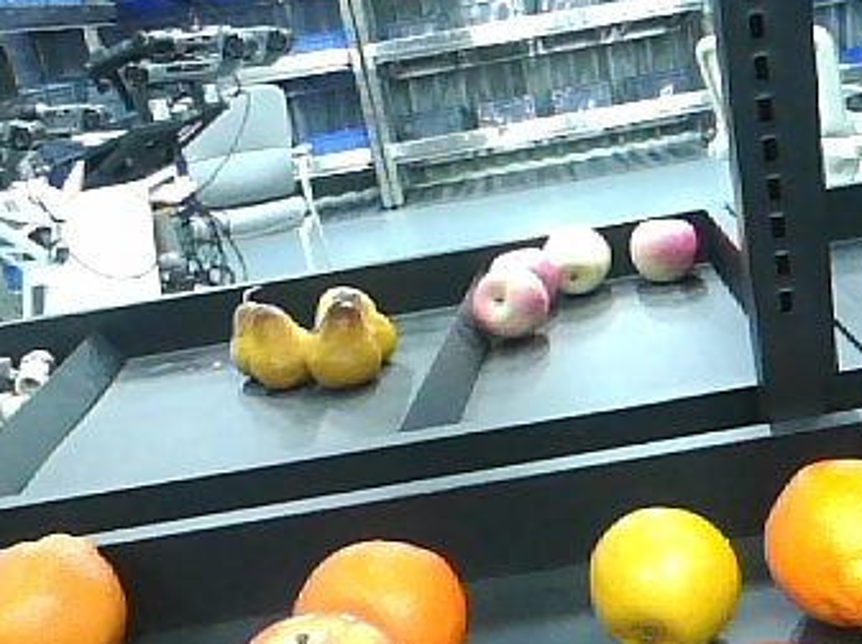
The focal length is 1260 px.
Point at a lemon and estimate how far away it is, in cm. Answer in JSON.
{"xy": [663, 573], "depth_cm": 68.2}
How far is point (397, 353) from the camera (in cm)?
144.5
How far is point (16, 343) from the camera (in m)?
1.62
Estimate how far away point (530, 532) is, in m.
0.85
